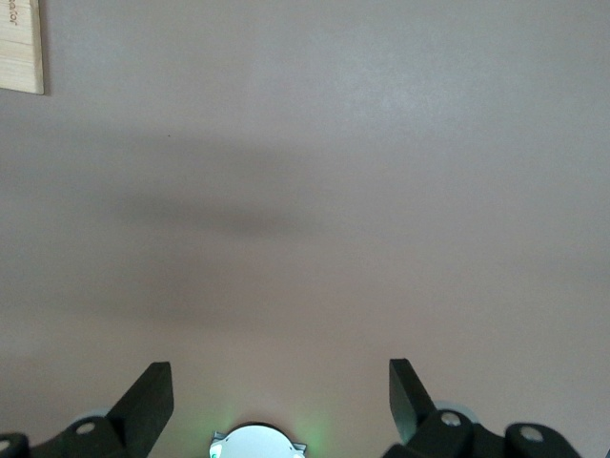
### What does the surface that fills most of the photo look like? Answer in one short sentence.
It is a plain, smooth, greyish surface with soft shadows and a slight sheen.

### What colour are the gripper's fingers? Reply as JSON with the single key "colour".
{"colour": "black"}

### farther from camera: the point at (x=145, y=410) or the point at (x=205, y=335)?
point at (x=205, y=335)

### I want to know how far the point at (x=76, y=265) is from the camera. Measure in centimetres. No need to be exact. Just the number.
62

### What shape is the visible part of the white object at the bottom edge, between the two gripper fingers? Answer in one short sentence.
It has a rounded, dome-like shape.

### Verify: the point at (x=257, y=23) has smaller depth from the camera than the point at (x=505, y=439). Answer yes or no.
No.

